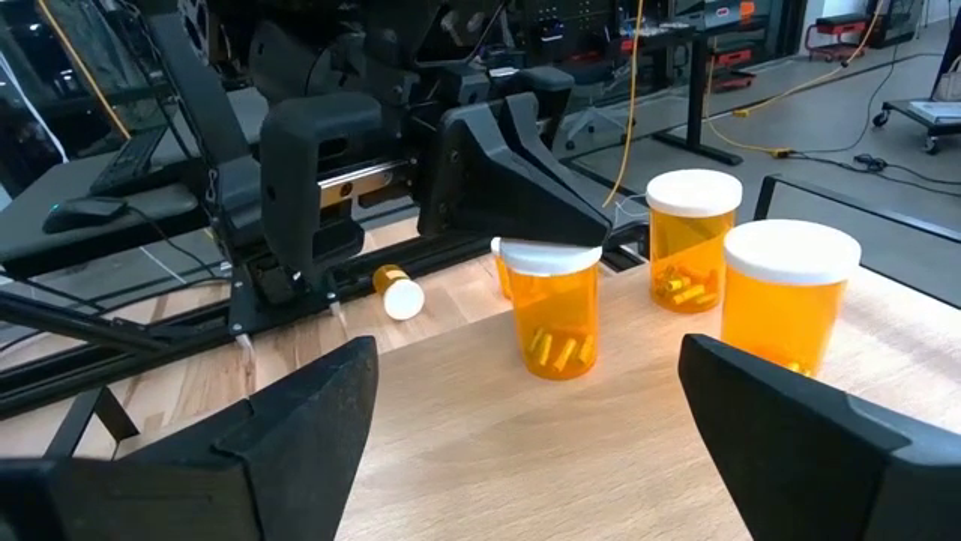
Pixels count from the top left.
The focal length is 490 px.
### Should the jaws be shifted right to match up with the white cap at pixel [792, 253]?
yes

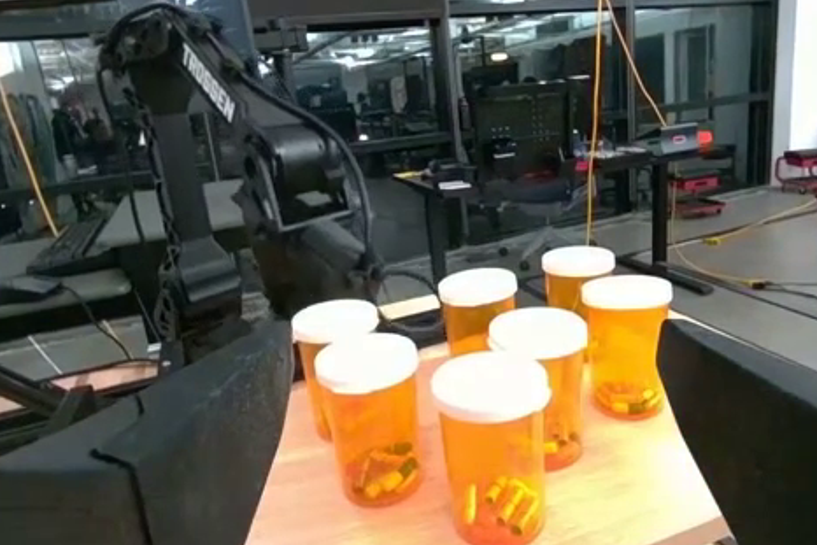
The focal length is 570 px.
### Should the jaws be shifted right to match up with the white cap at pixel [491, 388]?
yes

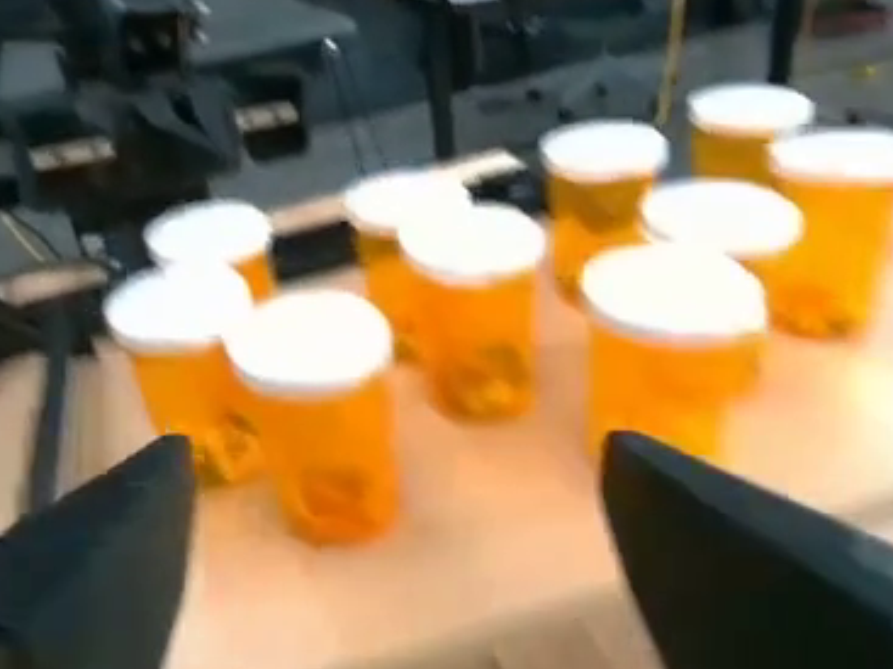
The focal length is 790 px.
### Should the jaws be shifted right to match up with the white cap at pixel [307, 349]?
no

